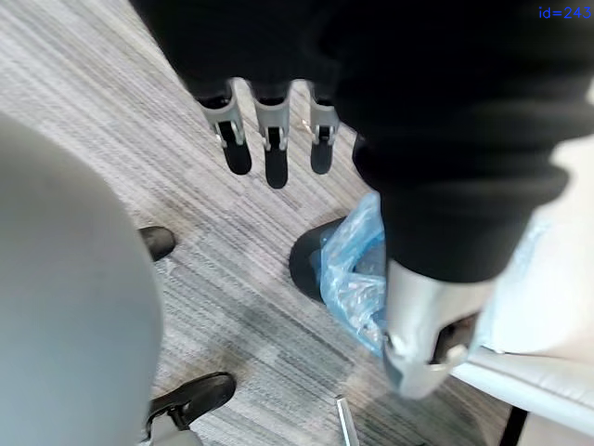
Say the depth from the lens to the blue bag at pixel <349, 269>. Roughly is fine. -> 357 mm.
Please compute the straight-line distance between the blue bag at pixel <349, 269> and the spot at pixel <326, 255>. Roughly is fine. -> 42 mm.
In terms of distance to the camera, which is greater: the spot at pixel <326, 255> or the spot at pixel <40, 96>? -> The spot at pixel <40, 96>.
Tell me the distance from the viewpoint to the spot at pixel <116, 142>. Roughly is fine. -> 515 mm.
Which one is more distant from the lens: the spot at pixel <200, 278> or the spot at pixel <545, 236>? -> The spot at pixel <200, 278>.
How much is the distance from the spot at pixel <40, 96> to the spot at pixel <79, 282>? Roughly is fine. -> 545 mm.
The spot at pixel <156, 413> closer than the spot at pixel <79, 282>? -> Nope.
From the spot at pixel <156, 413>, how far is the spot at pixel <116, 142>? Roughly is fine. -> 480 mm.
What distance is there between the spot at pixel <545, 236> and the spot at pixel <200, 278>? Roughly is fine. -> 608 mm.
